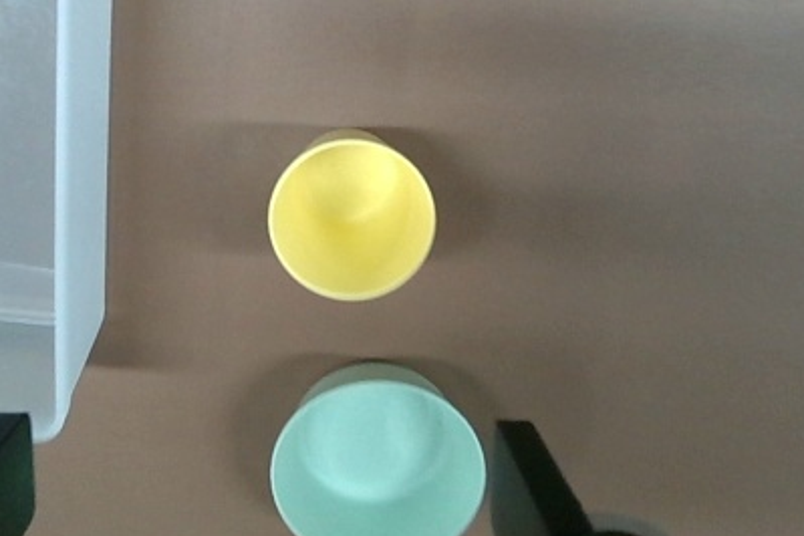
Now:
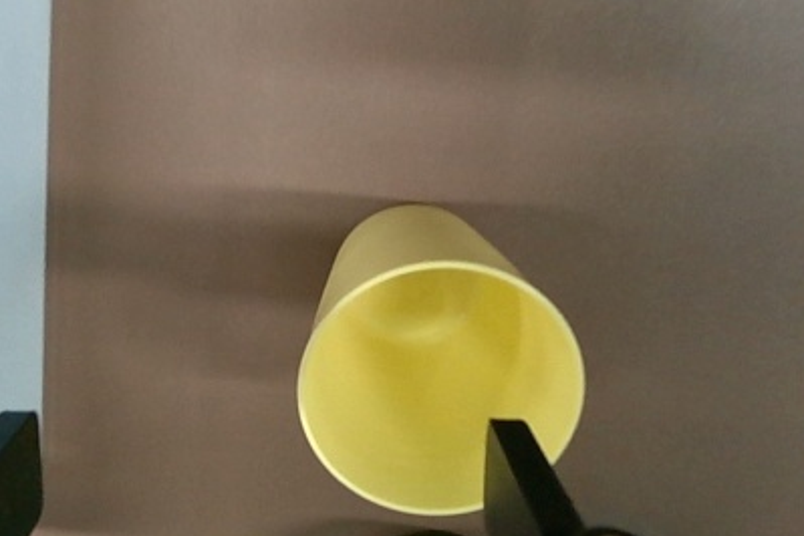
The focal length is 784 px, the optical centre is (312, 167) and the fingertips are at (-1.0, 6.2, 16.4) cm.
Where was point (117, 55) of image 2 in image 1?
[153, 36]
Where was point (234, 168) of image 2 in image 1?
[231, 107]
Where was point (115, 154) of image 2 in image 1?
[152, 99]
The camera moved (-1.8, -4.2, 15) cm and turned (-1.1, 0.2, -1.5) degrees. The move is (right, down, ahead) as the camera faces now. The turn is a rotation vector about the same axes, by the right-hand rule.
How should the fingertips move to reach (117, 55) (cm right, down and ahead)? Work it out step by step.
Match in image 1: (153, 36)
Lens distortion: small
With the camera's turn undone = (153, 36) rotated by (1.1, -0.2, 1.5) degrees = (153, 16)
Disparity in y = 16 − 55 = -39 px
Pixels from centre = 16 − 167 = -151 px
Depth = (focal length × move down − pixels from centre × move ahead) ÷ disparity = (784 × (-4.2) − (-151) × 15) ÷ (-39) = (-3292.8 − (-2265)) ÷ (-39) = -1027.8 ÷ (-39) = 26.4 cm
Right of the camera = (x − centre x) × depth ÷ focal length = (117 − 312) × 26.4 ÷ 784 = -6.6 cm
Down from the camera = (y − centre y) × depth ÷ focal length = (55 − 167) × 26.4 ÷ 784 = -3.8 cm
Offset = (right, down, depth) − fingertips = (-6.6, -3.8, 26.4) − (-1.0, 6.2, 16.4) = (-5.6, -10.0, 10.0) cm
If I closed now, would that point be between the fingertips? no
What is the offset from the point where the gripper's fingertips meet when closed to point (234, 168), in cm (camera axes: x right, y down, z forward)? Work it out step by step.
Match in image 1: (231, 107)
Lens distortion: small
With the camera's turn undone = (231, 107) rotated by (1.1, -0.2, 1.5) degrees = (230, 90)
Disparity in y = 90 − 168 = -78 px
Pixels from centre = 90 − 167 = -77 px
Depth = (focal length × move down − pixels from centre × move ahead) ÷ disparity = (784 × (-4.2) − (-77) × 15) ÷ (-78) = (-3292.8 − (-1155)) ÷ (-78) = -2137.8 ÷ (-78) = 27.4 cm
Right of the camera = (x − centre x) × depth ÷ focal length = (234 − 312) × 27.4 ÷ 784 = -2.7 cm
Down from the camera = (y − centre y) × depth ÷ focal length = (168 − 167) × 27.4 ÷ 784 = 0.0 cm
Offset = (right, down, depth) − fingertips = (-2.7, 0.0, 27.4) − (-1.0, 6.2, 16.4) = (-1.7, -6.2, 11.0) cm
If I closed now, would that point be between the fingertips? no
